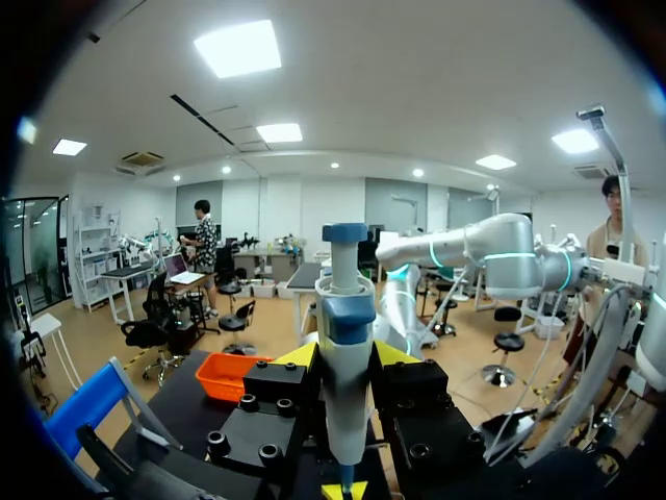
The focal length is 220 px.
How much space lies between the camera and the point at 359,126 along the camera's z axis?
2630mm

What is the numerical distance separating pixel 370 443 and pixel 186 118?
10.488ft

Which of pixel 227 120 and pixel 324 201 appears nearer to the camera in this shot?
pixel 227 120

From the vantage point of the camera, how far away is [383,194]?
535.7cm

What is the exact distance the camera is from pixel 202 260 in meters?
2.531

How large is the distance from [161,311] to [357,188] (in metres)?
4.841

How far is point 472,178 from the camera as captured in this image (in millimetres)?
4241

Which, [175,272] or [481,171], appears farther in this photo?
[481,171]

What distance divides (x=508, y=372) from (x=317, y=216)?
15.731 feet

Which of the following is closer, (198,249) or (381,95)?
(381,95)

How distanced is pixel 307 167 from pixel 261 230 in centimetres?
199.0

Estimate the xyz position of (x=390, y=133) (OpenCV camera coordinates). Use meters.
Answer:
(0.680, -1.863, 2.806)

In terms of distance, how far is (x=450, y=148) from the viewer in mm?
2995

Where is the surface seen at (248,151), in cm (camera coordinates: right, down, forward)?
(-173.1, -197.3, 336.1)

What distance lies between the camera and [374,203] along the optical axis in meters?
5.361

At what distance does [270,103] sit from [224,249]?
10.164 feet

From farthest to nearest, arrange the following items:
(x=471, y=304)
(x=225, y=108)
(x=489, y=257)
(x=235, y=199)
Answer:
(x=235, y=199)
(x=471, y=304)
(x=225, y=108)
(x=489, y=257)

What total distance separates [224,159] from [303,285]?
124.44 inches

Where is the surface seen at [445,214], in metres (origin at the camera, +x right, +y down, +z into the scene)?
(2.787, -1.290, 5.529)

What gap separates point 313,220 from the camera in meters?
5.168

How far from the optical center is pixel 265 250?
4.333 meters

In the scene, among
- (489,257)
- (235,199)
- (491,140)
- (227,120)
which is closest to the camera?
(489,257)

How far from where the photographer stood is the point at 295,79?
1.492 metres
